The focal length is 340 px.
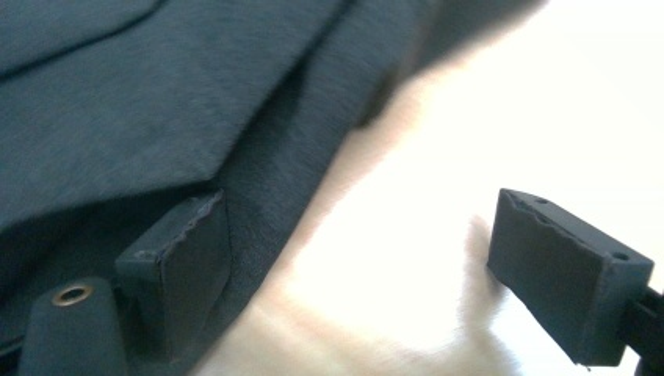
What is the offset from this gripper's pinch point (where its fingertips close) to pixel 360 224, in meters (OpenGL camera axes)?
(0.002, -0.007, -0.014)

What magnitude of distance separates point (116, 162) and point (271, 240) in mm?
51

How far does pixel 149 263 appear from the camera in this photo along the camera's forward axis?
0.201 feet

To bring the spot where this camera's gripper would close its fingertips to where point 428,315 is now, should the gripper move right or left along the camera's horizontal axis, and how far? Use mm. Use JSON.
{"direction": "right", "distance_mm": 25}

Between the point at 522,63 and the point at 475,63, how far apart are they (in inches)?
0.91

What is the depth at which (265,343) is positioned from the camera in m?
0.099

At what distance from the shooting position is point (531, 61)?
14.4 centimetres

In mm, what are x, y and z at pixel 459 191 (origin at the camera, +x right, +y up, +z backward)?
(49, -2, -130)

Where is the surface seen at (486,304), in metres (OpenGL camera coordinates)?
(0.055, -0.042, -0.120)

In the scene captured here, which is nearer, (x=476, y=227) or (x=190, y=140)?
(x=190, y=140)

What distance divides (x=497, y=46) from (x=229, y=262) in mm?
134

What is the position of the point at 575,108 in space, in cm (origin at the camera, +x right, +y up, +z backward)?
(10.0, 3.2, -13.8)

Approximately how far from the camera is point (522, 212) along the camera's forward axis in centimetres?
8.3

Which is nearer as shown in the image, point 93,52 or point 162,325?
point 162,325

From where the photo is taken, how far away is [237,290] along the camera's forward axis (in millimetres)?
99

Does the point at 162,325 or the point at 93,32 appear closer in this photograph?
the point at 162,325

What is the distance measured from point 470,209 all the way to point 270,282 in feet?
0.258

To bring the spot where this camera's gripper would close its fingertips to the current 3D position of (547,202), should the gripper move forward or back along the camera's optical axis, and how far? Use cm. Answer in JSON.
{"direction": "back", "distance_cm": 2.8}

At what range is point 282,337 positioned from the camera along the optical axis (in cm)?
10.6

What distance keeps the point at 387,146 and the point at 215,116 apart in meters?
0.060

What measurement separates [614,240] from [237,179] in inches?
3.71

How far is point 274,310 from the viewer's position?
0.333 ft

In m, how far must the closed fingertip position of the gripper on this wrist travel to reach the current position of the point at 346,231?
0.012

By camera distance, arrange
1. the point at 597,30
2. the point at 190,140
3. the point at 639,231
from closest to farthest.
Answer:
1. the point at 190,140
2. the point at 639,231
3. the point at 597,30

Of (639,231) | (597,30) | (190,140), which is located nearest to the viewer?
(190,140)

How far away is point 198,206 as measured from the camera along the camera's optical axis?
0.277 ft

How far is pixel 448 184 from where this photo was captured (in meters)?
0.131
